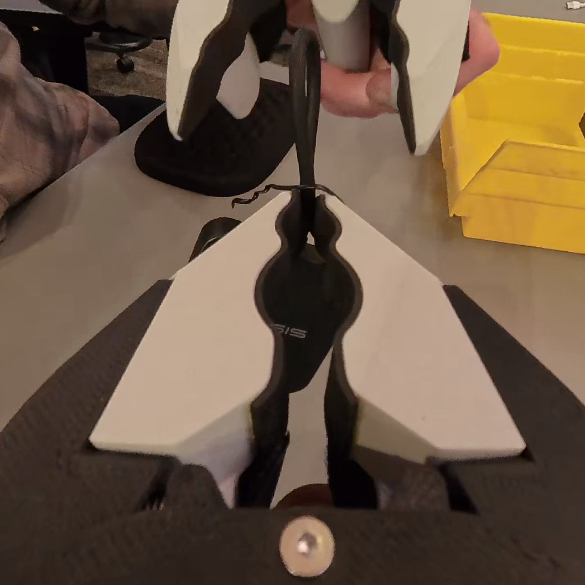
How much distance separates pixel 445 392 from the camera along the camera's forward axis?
74 millimetres

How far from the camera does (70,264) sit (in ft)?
1.06

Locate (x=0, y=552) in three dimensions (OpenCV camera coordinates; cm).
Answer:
(-3.4, 3.0, 5.8)

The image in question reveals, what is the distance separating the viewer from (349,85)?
199mm

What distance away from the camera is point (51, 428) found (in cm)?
7.0

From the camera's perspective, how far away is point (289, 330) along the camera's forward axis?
0.15 metres

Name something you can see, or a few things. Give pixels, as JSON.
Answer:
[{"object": "twist tie", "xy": [265, 190]}, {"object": "thin black cable", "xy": [306, 107]}]

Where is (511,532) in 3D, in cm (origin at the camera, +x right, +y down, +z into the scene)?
(2.5, 2.7, 5.4)

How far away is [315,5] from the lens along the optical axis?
184 millimetres

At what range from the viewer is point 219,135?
39.4 centimetres

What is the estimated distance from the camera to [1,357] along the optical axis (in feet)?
0.92
